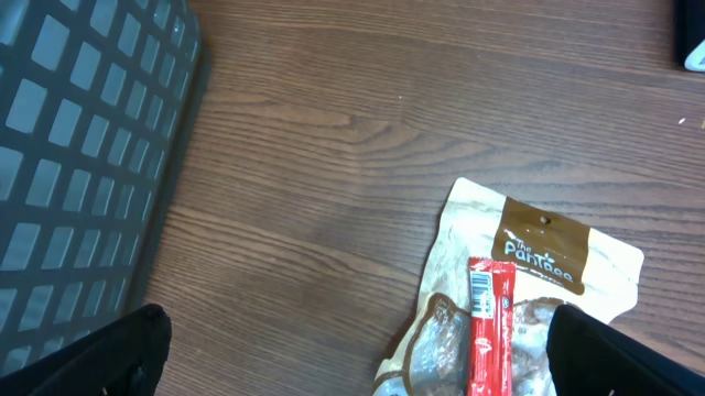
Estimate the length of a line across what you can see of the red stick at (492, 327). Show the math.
Real size ≈ 2.8 cm
Edges: (470, 327), (511, 328)
Size in the image = √((511 − 470)² + (328 − 327)²) = 41 px
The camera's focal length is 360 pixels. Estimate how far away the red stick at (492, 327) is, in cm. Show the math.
Depth = focal length × real size ÷ size in the image = 360 × 2.8 ÷ 41 = 24.6 cm
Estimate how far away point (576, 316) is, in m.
0.08
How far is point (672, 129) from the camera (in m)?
0.30
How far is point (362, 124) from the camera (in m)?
0.33
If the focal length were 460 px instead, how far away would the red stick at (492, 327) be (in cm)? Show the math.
Depth = focal length × real size ÷ size in the image = 460 × 2.8 ÷ 41 = 31.4 cm
